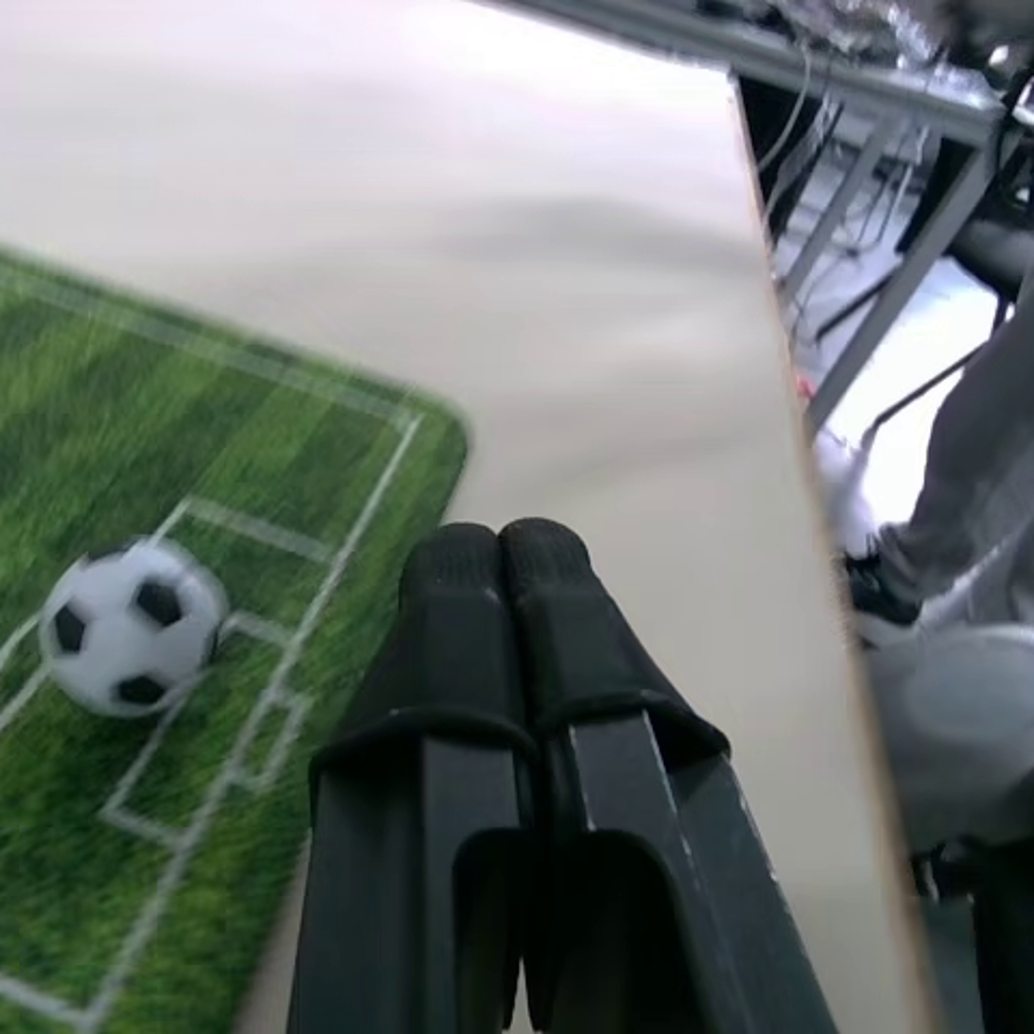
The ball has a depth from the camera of 12 cm.
